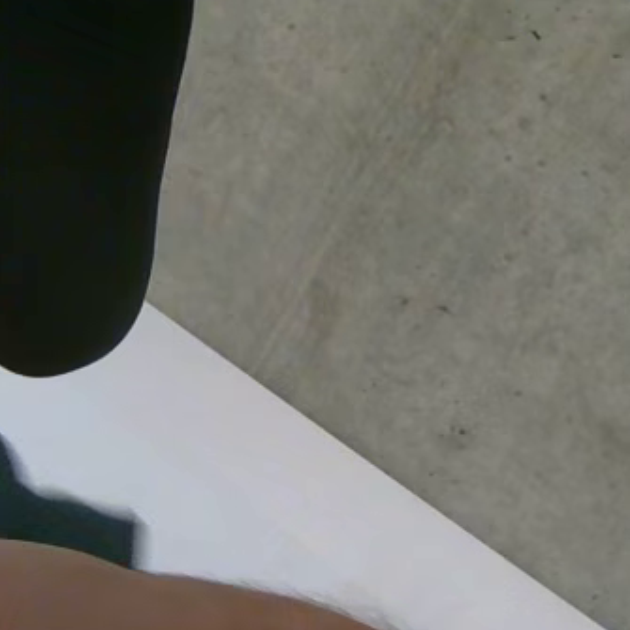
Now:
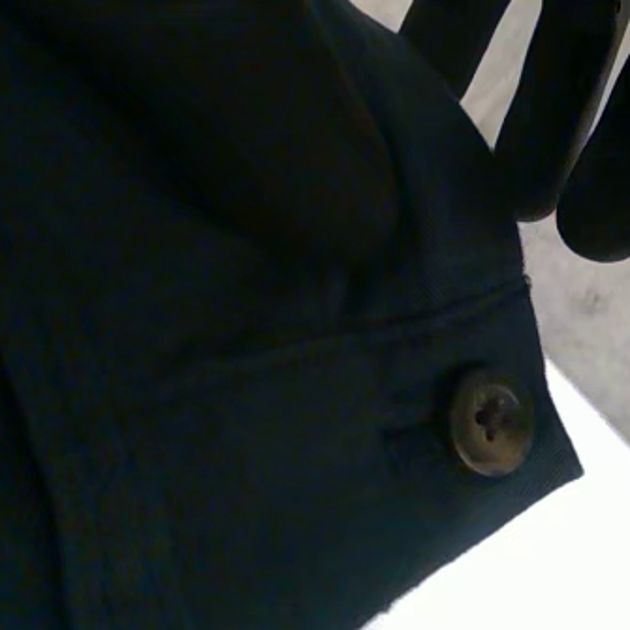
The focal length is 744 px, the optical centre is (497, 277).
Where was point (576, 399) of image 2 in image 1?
[464, 539]
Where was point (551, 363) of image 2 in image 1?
[433, 507]
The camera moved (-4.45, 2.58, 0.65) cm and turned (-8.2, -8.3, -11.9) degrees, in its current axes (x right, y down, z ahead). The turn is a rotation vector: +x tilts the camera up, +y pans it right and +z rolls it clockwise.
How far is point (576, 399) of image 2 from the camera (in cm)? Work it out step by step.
In image 1: (464, 539)
Lens distortion: small
Corrected for the turn = (464, 539) rotated by (8.2, 8.3, 11.9) degrees = (530, 424)
Parallax in x = 530 - 576 = -46 px
Pixels from centre = 530 - 497 = 33 px
Depth = (focal length * move right - pixels from centre * move ahead) / parallax = (744 * (-4.45) - 33 * 0.65) / (-46) = (-3310.8 - 21.45) / (-46) = -3332.25 / (-46) = 72.4 cm
